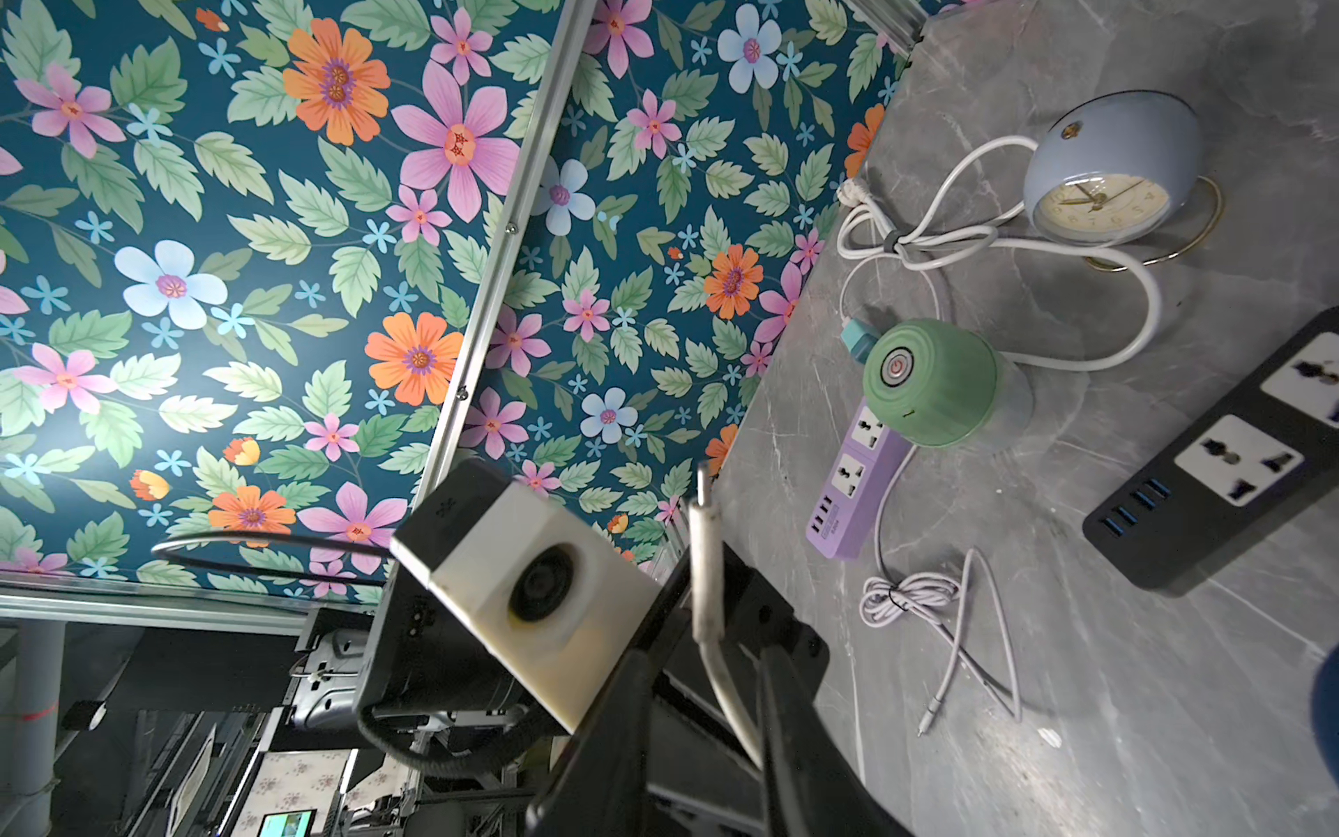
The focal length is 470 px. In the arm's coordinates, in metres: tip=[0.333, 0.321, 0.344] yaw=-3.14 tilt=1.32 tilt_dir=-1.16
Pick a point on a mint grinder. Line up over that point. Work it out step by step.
Mint grinder: pixel (932, 384)
Going straight down, the gripper lands at: (1246, 739)
Error right in the picture: about -0.035 m
Error up in the picture: about 0.189 m
Picture right, in the arm's axes = (cos(yaw), sin(yaw)) = (cos(-3.14), sin(-3.14)) = (-1.000, -0.002)
Picture up, in the arm's axes = (-sin(yaw), cos(yaw)) = (0.002, -1.000)
Move = error right * picture right + error up * picture up = -0.035 * (-1.000, -0.002) + 0.189 * (0.002, -1.000) = (0.035, -0.189) m
New position = tip + move = (0.333, 0.321) + (0.035, -0.189) = (0.368, 0.132) m
Length of the move = sqrt(0.035^2 + (-0.189)^2) = 0.192 m
Lined up before moving (within 0.02 m)? 0.192 >= 0.02, so no
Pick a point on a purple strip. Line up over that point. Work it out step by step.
Purple strip: pixel (851, 485)
Going straight down, the gripper lands at: (1246, 739)
Error right in the picture: about -0.178 m
Error up in the picture: about 0.203 m
Picture right, in the arm's axes = (cos(yaw), sin(yaw)) = (cos(-3.14), sin(-3.14)) = (-1.000, -0.002)
Picture up, in the arm's axes = (-sin(yaw), cos(yaw)) = (0.002, -1.000)
Move = error right * picture right + error up * picture up = -0.178 * (-1.000, -0.002) + 0.203 * (0.002, -1.000) = (0.178, -0.203) m
New position = tip + move = (0.333, 0.321) + (0.178, -0.203) = (0.511, 0.118) m
Length of the move = sqrt(0.178^2 + (-0.203)^2) = 0.270 m
Lined up before moving (within 0.02 m)? 0.270 >= 0.02, so no
